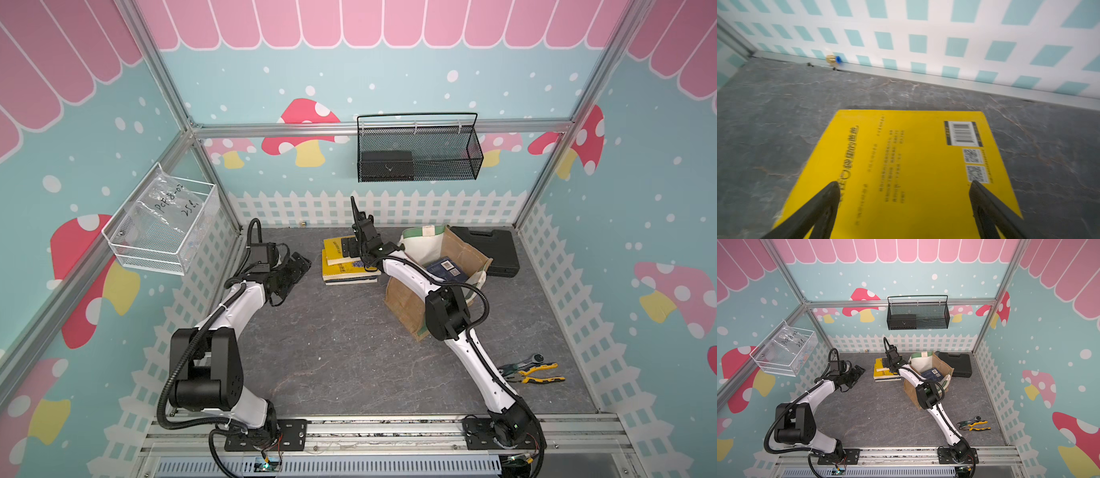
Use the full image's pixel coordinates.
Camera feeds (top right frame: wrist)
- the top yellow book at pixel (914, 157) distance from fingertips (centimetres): 5.5
